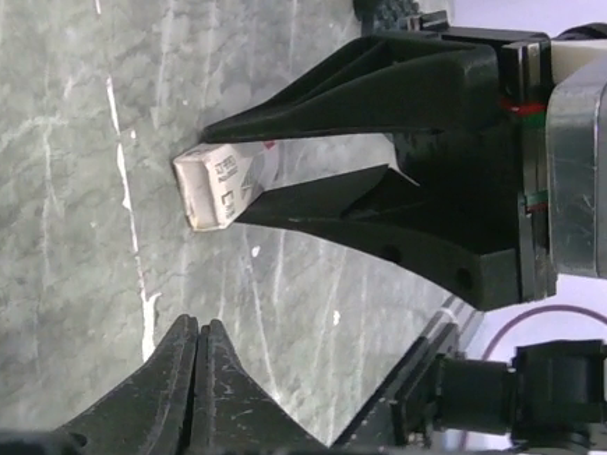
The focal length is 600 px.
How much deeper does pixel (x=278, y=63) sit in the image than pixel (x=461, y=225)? Around 0.113 metres, I think.
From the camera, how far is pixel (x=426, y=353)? That's 0.554 metres.
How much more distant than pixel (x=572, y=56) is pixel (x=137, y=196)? 0.043 metres.
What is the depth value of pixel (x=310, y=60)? Looks like 0.357 metres.
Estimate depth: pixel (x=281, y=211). It's roughly 0.245 metres from the lens.
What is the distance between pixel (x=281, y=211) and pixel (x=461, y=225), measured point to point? About 0.072 metres, straight-line.
